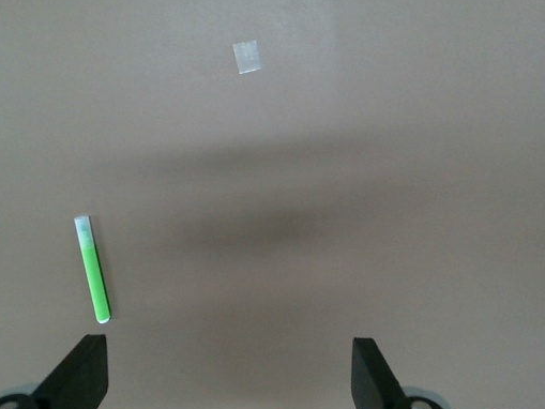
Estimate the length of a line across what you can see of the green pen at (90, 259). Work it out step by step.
Real size ~ 13.2 cm
Opposite edges: (81, 216), (105, 322)
Size in pixels = sqrt((105 - 81)**2 + (322 - 216)**2) = 109 px
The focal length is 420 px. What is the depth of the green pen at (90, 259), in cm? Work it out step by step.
Depth = focal length * real size / size in pixels = 420 * 13.2 / 109 = 50.9 cm
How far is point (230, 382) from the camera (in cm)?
52.0
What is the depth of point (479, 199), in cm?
46.0
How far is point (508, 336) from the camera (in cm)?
50.2
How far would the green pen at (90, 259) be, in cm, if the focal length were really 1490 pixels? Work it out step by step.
Depth = focal length * real size / size in pixels = 1490 * 13.2 / 109 = 180.4 cm
